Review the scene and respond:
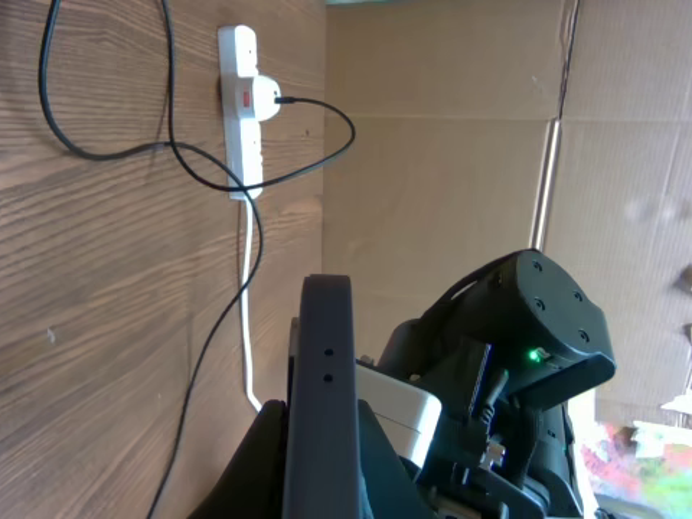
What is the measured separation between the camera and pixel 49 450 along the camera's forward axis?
34.0 cm

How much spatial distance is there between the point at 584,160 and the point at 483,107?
0.671 feet

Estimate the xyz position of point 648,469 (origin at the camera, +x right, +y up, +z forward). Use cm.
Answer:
(61.4, -42.9, 101.0)

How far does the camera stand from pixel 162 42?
0.43 m

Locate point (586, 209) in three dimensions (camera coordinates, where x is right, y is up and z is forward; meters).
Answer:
(0.442, 0.092, 0.908)

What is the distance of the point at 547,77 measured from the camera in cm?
87.0

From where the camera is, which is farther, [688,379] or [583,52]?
[688,379]

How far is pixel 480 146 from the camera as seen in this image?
3.030 ft

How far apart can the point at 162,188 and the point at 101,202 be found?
87 mm

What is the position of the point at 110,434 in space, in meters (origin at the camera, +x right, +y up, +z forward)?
(-0.215, -0.160, 0.407)

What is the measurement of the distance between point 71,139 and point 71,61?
57 millimetres

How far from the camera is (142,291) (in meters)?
0.43

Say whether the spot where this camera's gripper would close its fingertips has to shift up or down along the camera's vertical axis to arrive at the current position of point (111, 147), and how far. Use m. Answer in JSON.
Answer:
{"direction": "up", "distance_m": 0.128}

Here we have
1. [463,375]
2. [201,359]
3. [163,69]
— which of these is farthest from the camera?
[201,359]

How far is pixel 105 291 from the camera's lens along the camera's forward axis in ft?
1.27

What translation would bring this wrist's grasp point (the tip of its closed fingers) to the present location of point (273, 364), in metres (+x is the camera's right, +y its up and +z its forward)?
(-0.117, -0.148, 0.711)

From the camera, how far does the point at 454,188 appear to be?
0.95 meters

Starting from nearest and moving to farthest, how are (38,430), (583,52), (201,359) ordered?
(38,430)
(201,359)
(583,52)

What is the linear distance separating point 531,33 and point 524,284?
2.610ft

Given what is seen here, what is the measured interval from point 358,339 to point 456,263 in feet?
0.92

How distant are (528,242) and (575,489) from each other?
2.394 feet

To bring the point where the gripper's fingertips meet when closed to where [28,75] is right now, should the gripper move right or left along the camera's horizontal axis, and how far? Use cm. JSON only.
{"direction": "left", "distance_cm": 20.4}

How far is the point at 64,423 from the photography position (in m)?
0.35

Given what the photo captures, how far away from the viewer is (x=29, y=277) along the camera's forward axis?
1.014ft

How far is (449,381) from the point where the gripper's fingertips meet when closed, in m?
0.09

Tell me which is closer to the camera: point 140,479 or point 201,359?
point 140,479

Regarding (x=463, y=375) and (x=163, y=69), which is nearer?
(x=463, y=375)
